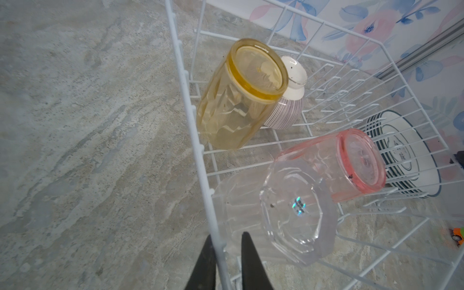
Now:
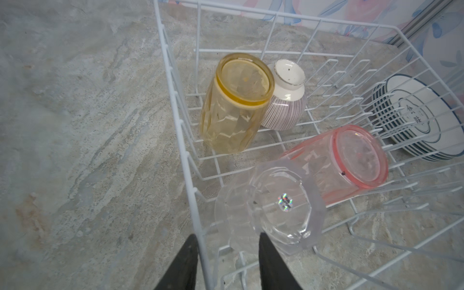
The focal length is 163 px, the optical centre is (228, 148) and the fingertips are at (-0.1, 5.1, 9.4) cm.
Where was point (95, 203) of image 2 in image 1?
[54, 224]
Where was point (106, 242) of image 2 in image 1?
[64, 279]
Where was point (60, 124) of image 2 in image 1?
[15, 112]
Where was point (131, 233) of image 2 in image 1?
[100, 267]
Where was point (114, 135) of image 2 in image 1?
[91, 135]
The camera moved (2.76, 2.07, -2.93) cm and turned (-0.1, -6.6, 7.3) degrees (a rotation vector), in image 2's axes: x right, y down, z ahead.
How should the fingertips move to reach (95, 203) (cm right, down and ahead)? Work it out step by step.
In image 1: (54, 224)
Lens distortion: small
With the camera's turn undone = (54, 224) rotated by (0.1, 6.6, -7.3) degrees = (99, 234)
Disparity in y = 234 − 203 = 31 px
Pixels from centre = 234 − 148 = 86 px
Depth = (focal length × move down − pixels from centre × move ahead) / disparity = (163 × 2.07 − 86 × (-2.93)) / 31 = (337.41 − (-251.98)) / 31 = 589.39 / 31 = 19.0 cm
Right of the camera ≈ -15.6 cm
Down from the camera ≈ 5.9 cm
Offset = (right, down, depth) − fingertips = (-15.6, 5.9, 19.0) − (-0.1, 5.1, 9.4) = (-15.5, 0.8, 9.6) cm
Between the fingers? no
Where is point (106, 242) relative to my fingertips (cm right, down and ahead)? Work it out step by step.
In image 1: (64, 279)
Lens distortion: small
With the camera's turn undone = (64, 279) rotated by (0.1, 6.6, -7.3) degrees = (114, 283)
Disparity in y = 283 − 242 = 41 px
Pixels from centre = 283 − 148 = 135 px
Depth = (focal length × move down − pixels from centre × move ahead) / disparity = (163 × 2.07 − 135 × (-2.93)) / 41 = (337.41 − (-395.55)) / 41 = 732.96 / 41 = 17.9 cm
Right of the camera ≈ -13.4 cm
Down from the camera ≈ 9.6 cm
Offset = (right, down, depth) − fingertips = (-13.4, 9.6, 17.9) − (-0.1, 5.1, 9.4) = (-13.3, 4.5, 8.5) cm
Between the fingers? no
